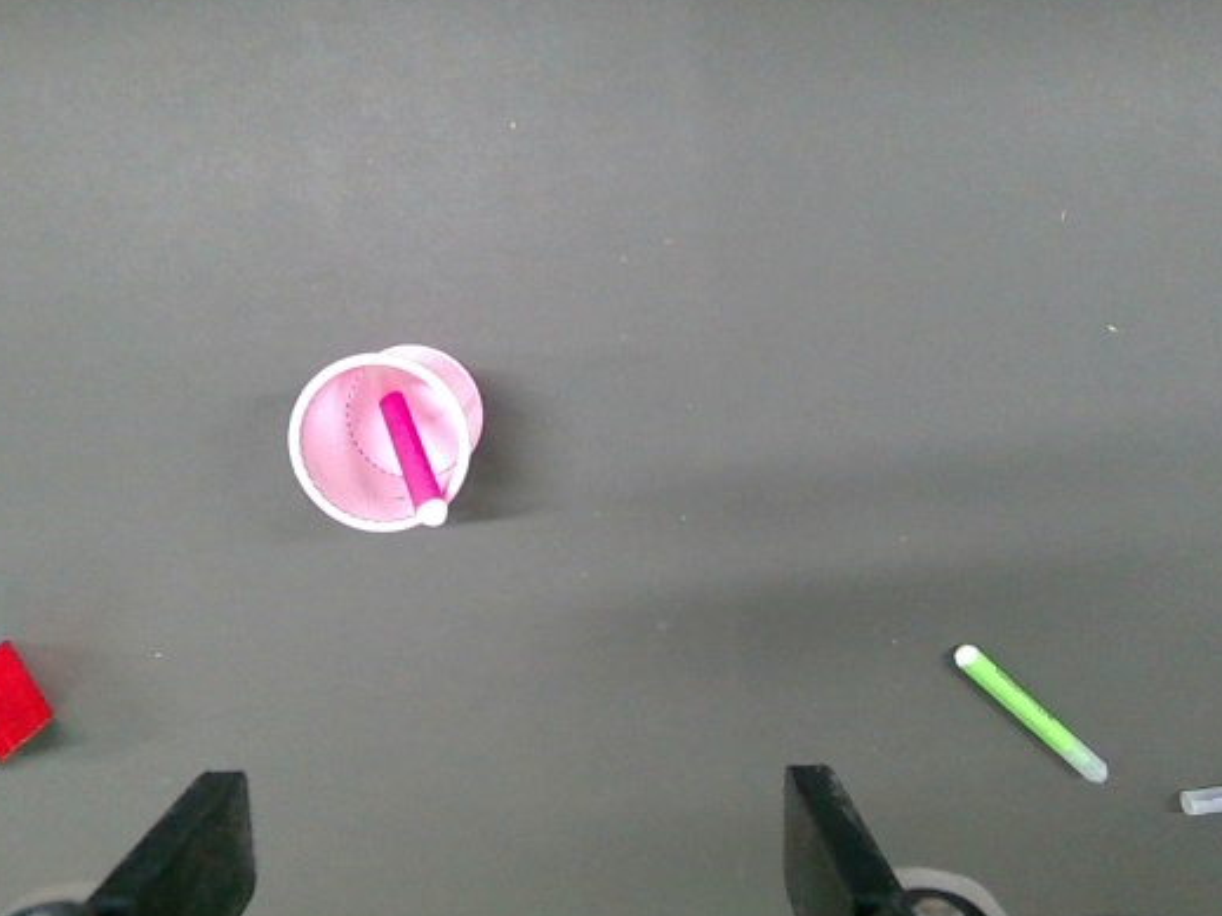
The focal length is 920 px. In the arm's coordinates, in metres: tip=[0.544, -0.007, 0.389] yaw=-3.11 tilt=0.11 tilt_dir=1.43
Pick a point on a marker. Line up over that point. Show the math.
Marker: pixel (410, 450)
Going straight down, the gripper lands at: (574, 458)
Offset right in the picture ≈ -0.079 m
Offset up in the picture ≈ 0.022 m
Picture right, in the arm's axes = (cos(yaw), sin(yaw)) = (cos(-3.11), sin(-3.11)) = (-1.000, -0.032)
Picture up, in the arm's axes = (-sin(yaw), cos(yaw)) = (0.032, -1.000)
Move = offset right × picture right + offset up × picture up = -0.079 × (-1.000, -0.032) + 0.022 × (0.032, -1.000) = (0.080, -0.019) m
Target = tip + move = (0.544, -0.007) + (0.080, -0.019) = (0.624, -0.026) m
Length of the move = √(0.080² + (-0.019)²) = 0.082 m
Lined up to begin with (within 0.02 m)? 0.082 ≥ 0.02, so no
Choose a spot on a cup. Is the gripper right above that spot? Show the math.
Cup: pixel (326, 467)
Going straight down, the gripper lands at: (574, 458)
Offset right in the picture ≈ -0.130 m
Offset up in the picture ≈ 0.010 m
Picture right, in the arm's axes = (cos(yaw), sin(yaw)) = (cos(-3.11), sin(-3.11)) = (-1.000, -0.032)
Picture up, in the arm's axes = (-sin(yaw), cos(yaw)) = (0.032, -1.000)
Move = offset right × picture right + offset up × picture up = -0.130 × (-1.000, -0.032) + 0.010 × (0.032, -1.000) = (0.130, -0.006) m
Target = tip + move = (0.544, -0.007) + (0.130, -0.006) = (0.674, -0.013) m
Length of the move = √(0.130² + (-0.006)²) = 0.130 m
Lined up (within 0.02 m)? 0.130 ≥ 0.02, so no
